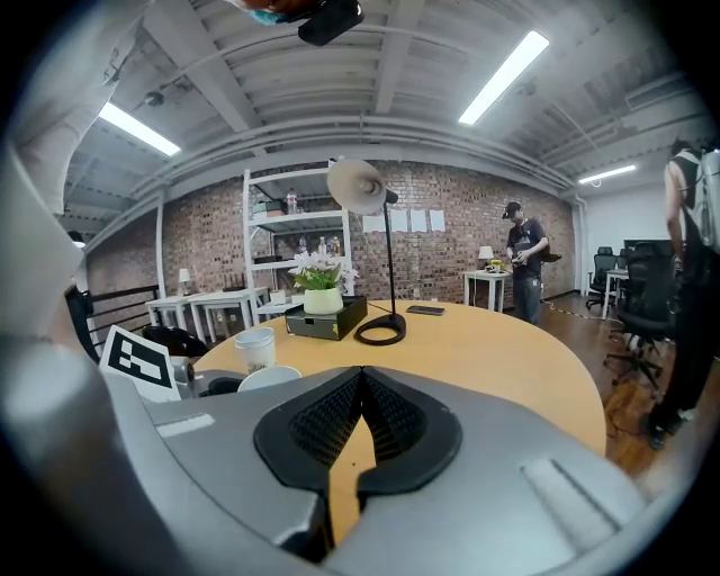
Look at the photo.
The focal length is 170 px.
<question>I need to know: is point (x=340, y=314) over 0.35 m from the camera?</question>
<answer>yep</answer>
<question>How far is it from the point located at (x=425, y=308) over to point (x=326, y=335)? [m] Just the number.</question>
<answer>0.43</answer>
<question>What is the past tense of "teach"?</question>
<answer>The past tense of "teach" is "taught".</answer>
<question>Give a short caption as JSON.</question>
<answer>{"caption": "A gripper over a round table in a brick-walled workspace"}</answer>
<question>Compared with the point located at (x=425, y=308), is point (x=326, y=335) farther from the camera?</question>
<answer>nope</answer>
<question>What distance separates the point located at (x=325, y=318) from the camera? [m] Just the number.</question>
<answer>0.47</answer>
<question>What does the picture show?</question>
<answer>A fisheye view past a gripper shows a wooden table with a lamp, a potted plant and cups, with shelves, a brick wall and people beyond.</answer>
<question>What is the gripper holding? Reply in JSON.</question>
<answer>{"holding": null}</answer>
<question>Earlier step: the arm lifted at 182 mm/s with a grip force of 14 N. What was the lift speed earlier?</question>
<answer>The arm lifted at 182 mm/s.</answer>
